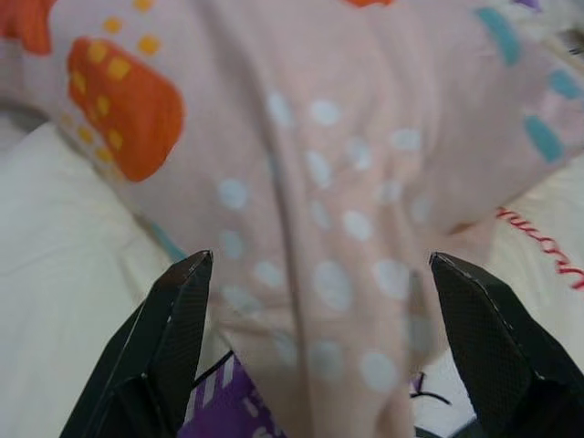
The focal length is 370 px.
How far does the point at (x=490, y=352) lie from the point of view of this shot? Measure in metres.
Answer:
approximately 0.079 metres
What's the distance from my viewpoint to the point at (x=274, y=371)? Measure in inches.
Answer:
approximately 6.0 inches
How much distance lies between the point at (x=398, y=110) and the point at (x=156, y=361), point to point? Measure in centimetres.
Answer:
approximately 13.6 centimetres
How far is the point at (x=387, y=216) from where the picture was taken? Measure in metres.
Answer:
approximately 0.141 metres
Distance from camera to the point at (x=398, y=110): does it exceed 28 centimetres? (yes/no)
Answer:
no
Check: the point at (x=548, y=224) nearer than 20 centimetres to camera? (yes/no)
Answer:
no
